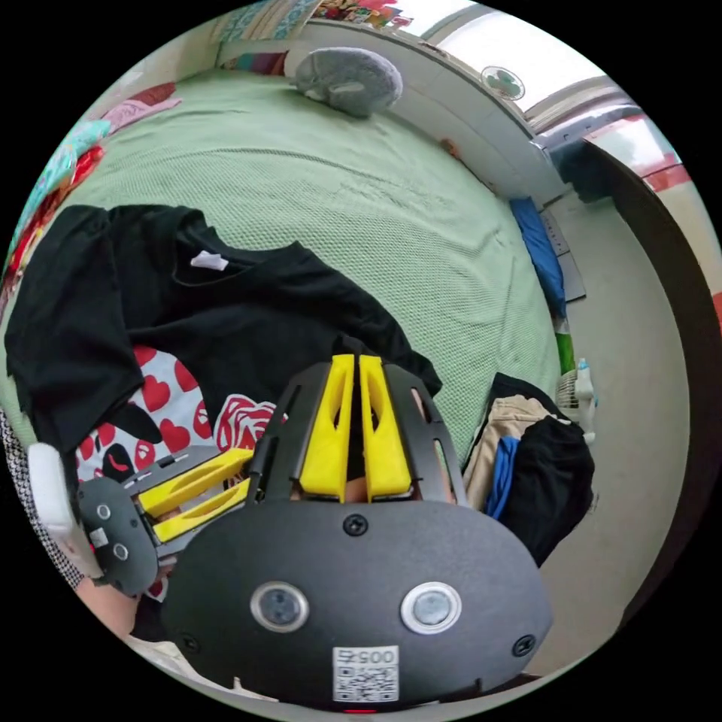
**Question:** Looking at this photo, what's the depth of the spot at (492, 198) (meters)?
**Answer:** about 0.698 m

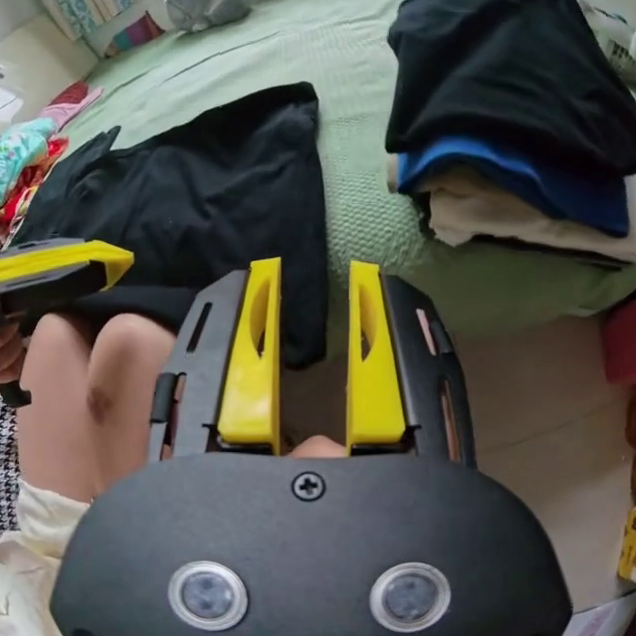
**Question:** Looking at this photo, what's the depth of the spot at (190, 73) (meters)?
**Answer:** about 0.506 m

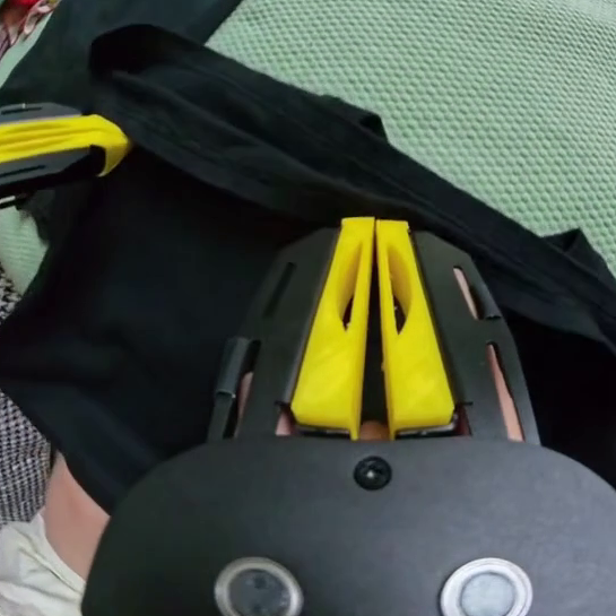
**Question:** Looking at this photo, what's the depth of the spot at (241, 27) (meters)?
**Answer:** about 0.183 m

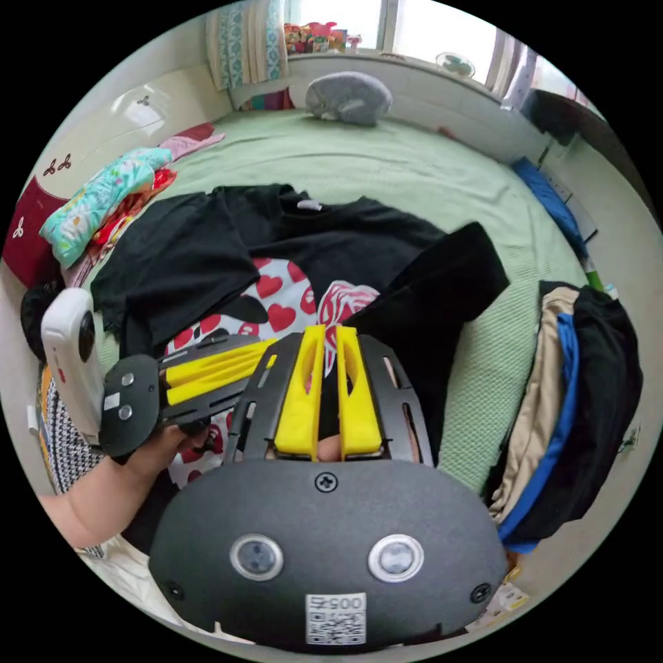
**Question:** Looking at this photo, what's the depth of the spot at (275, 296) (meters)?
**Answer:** about 0.247 m

